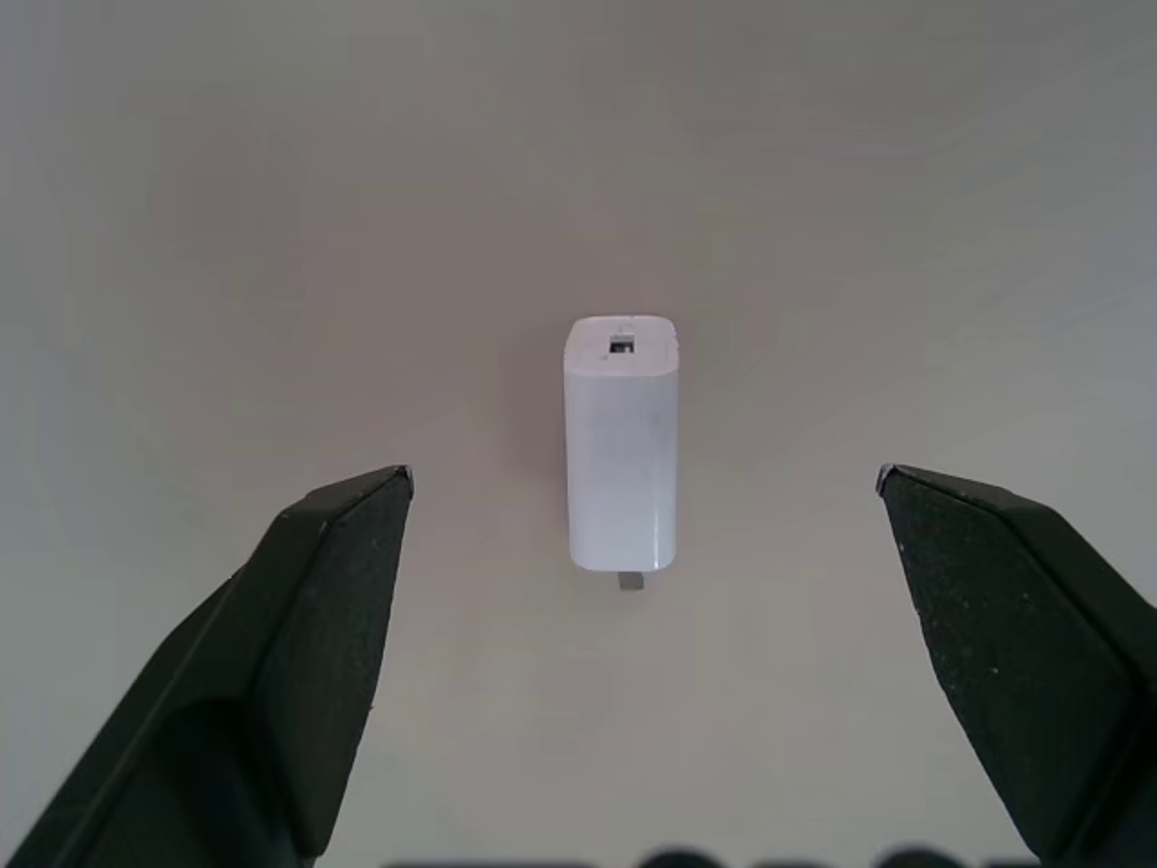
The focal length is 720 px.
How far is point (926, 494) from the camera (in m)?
0.091
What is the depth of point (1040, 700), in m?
0.069
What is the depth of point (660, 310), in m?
0.164
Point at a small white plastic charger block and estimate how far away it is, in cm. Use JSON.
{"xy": [624, 445], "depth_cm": 14.4}
